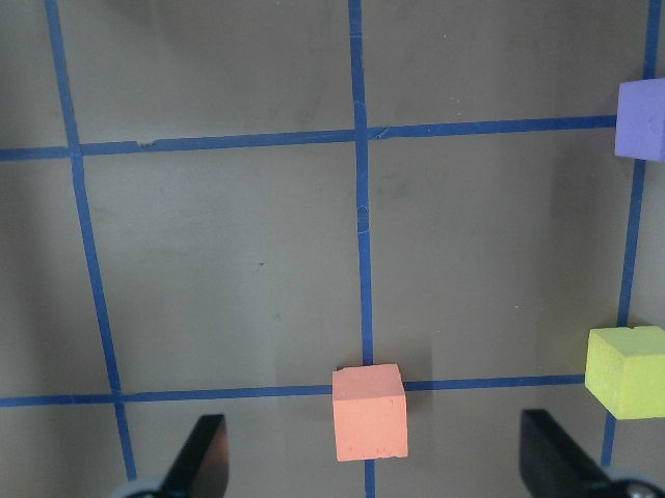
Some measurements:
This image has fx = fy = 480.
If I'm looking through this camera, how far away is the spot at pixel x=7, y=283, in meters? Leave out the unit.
0.441
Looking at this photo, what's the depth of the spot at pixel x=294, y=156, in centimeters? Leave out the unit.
41.1
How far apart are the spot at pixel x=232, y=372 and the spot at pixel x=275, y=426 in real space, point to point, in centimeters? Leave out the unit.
7.2
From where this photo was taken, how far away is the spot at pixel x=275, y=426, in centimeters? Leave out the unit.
47.7
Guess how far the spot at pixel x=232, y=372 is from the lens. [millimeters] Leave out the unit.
462
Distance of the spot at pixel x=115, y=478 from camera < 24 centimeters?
No
